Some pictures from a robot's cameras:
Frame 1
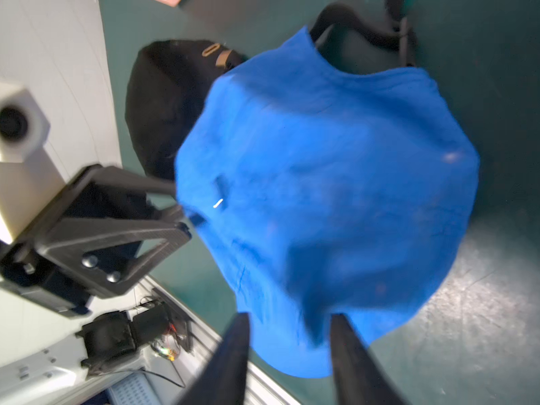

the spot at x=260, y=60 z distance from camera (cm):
13.5
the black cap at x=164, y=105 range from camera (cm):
26.6
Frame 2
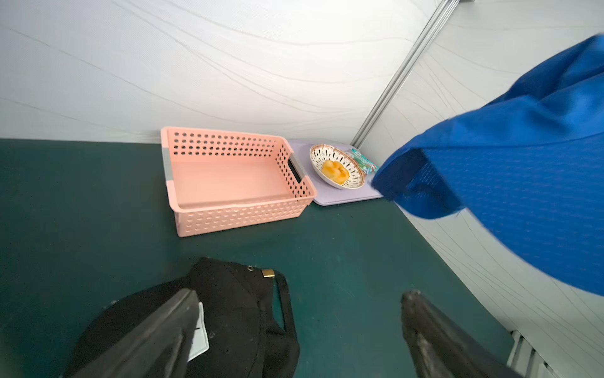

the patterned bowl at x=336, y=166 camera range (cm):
67.3
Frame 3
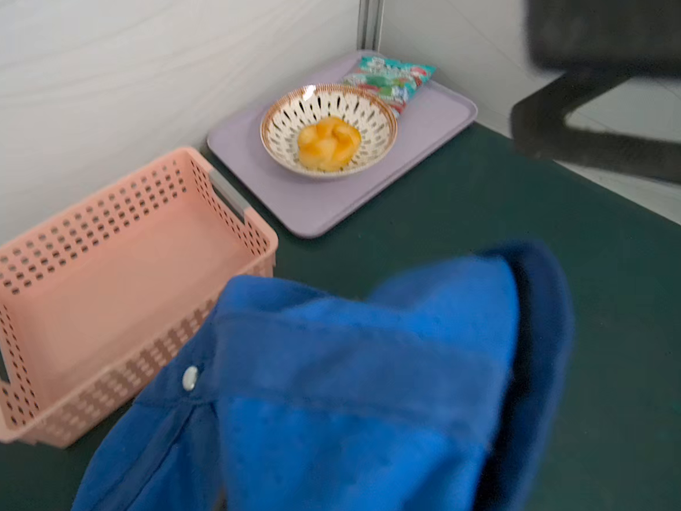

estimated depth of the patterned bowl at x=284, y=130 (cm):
58.8
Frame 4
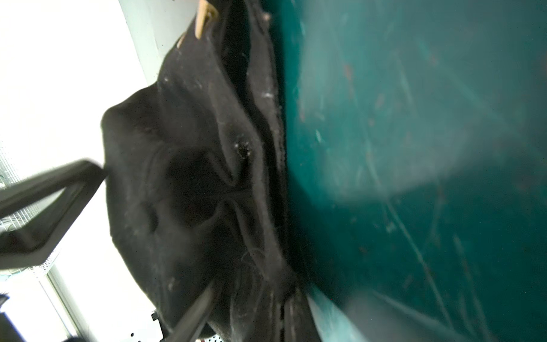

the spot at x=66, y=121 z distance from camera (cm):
55.1
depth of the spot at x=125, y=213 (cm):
11.6
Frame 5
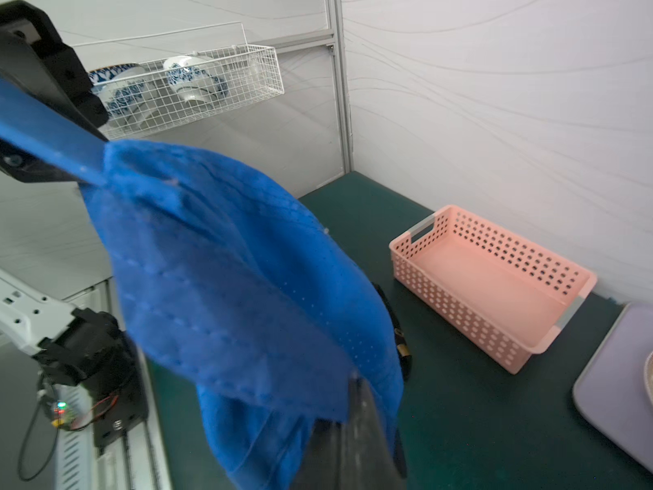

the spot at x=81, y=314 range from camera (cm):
43.0
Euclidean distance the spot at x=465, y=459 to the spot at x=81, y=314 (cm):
57.6
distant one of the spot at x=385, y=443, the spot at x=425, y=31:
spot at x=425, y=31
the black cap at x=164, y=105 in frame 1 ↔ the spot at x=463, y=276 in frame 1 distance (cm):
31.0
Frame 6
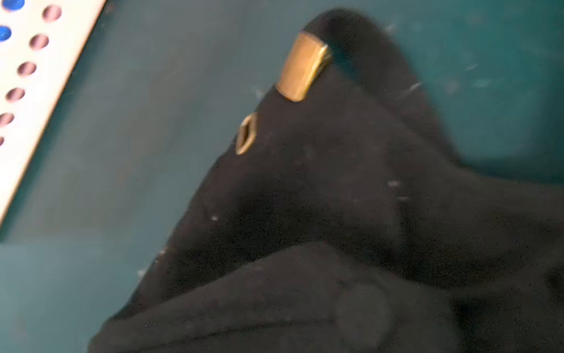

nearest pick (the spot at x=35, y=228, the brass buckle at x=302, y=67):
brass buckle at x=302, y=67
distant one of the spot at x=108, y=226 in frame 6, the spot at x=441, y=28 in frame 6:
spot at x=108, y=226 in frame 6
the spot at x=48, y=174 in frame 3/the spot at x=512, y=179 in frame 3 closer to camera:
spot at x=48, y=174 in frame 3
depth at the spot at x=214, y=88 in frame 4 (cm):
7.2
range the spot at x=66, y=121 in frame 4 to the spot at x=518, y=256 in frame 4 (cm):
79.6
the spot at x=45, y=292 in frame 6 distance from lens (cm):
24.4
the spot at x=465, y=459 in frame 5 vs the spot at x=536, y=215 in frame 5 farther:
spot at x=536, y=215 in frame 5
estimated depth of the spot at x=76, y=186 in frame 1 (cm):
16.8
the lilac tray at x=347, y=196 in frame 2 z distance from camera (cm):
64.1
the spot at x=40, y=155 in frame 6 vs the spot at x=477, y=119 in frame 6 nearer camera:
spot at x=477, y=119 in frame 6
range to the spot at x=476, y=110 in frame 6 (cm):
11.8
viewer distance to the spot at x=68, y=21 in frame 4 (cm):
52.1
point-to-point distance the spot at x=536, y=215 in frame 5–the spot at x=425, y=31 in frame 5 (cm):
44.1
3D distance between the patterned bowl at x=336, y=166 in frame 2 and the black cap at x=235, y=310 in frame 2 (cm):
49.7
